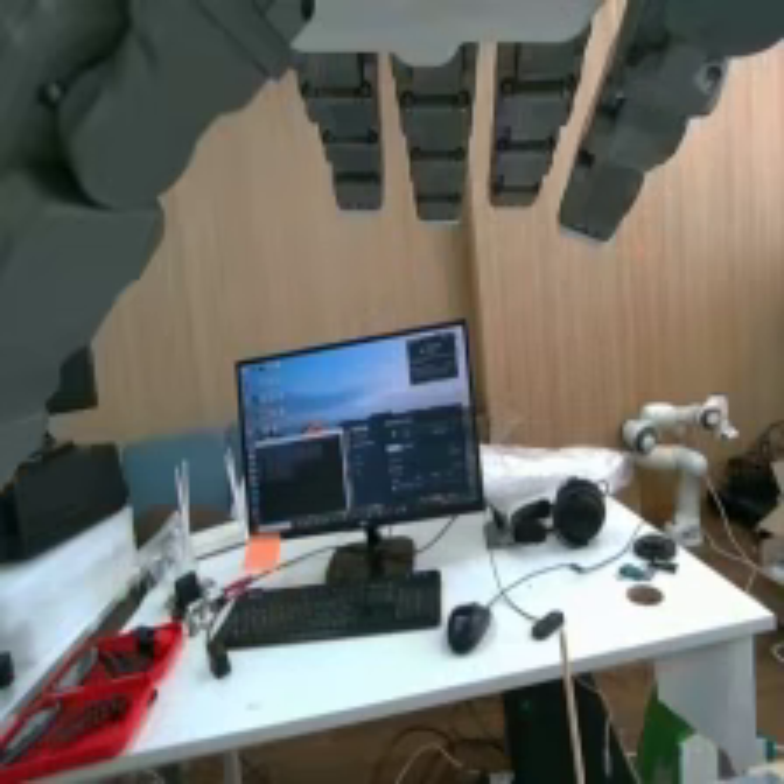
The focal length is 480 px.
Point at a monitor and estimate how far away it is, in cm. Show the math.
Pixel: (369, 435)
Opposite edges: (245, 451), (475, 427)
Size in the image = sqrt((475 - 245)**2 + (451 - 427)**2) = 231 px
Actual size ~ 52.0 cm
Depth = focal length * actual size / size in the image = 480 * 52.0 / 231 = 108.1 cm
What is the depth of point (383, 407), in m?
1.067
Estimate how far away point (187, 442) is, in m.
2.465
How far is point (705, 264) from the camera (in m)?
2.670
